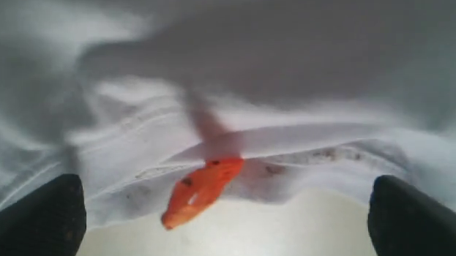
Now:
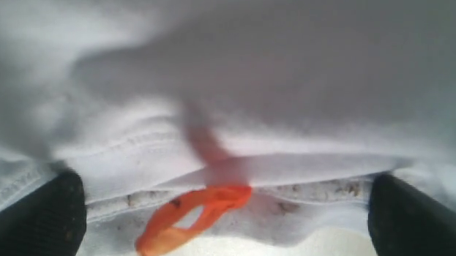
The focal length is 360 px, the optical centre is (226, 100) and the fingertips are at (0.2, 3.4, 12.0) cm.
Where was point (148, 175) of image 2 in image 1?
[154, 152]
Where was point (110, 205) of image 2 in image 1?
[120, 179]
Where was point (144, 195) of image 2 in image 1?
[151, 170]
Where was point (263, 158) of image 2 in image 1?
[253, 132]
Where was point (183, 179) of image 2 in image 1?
[185, 154]
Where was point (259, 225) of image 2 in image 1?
[251, 188]
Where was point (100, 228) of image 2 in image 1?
[111, 198]
